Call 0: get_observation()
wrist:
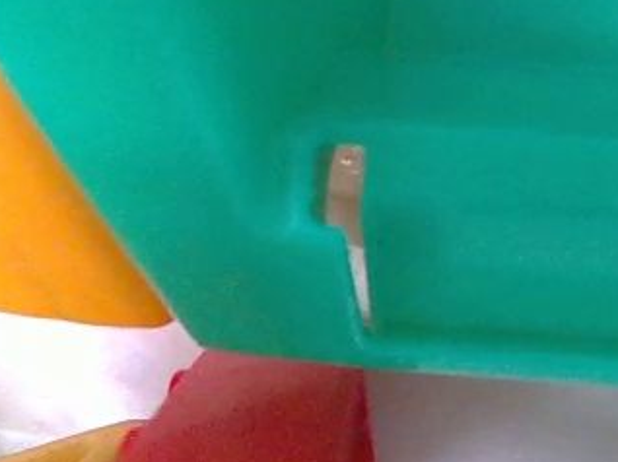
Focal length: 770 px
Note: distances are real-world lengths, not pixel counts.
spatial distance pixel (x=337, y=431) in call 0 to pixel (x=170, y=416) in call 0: 18 millimetres
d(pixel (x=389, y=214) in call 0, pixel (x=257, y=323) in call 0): 14 millimetres
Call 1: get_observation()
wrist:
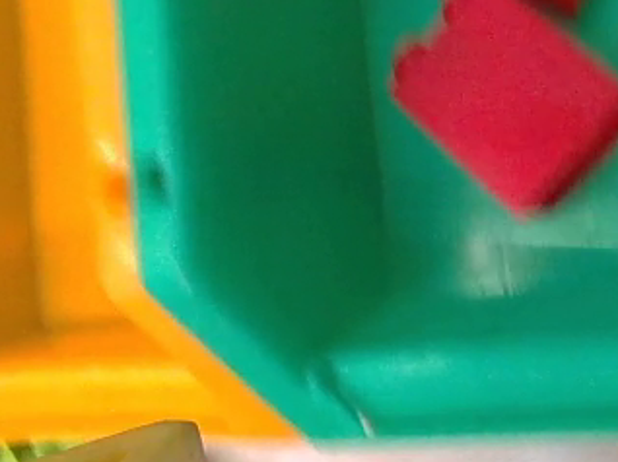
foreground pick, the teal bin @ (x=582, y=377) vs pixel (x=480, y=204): the teal bin @ (x=582, y=377)
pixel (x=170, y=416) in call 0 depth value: 80 millimetres
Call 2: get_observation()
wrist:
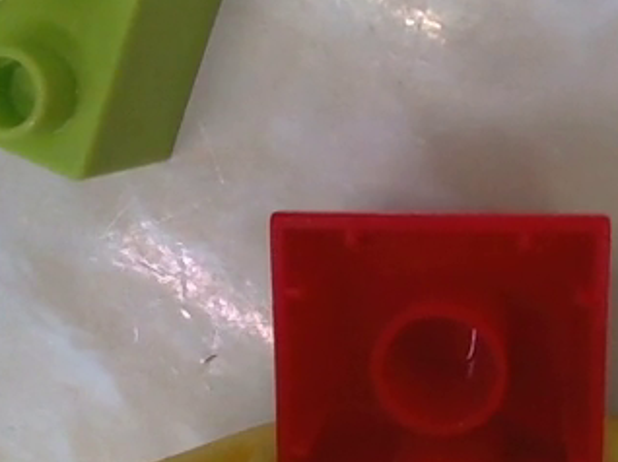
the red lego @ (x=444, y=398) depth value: 76 millimetres
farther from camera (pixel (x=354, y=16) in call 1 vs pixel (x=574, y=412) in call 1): pixel (x=354, y=16) in call 1
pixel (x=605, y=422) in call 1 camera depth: 136 millimetres
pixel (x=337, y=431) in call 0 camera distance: 73 millimetres
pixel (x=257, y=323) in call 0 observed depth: 57 millimetres
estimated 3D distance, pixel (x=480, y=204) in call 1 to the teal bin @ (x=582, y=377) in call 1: 59 millimetres
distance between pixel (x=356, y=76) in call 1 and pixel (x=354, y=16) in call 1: 15 millimetres
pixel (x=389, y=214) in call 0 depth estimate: 49 millimetres
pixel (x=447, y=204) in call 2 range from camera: 93 millimetres
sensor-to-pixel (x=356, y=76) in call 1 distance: 183 millimetres
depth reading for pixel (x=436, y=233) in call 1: 186 millimetres
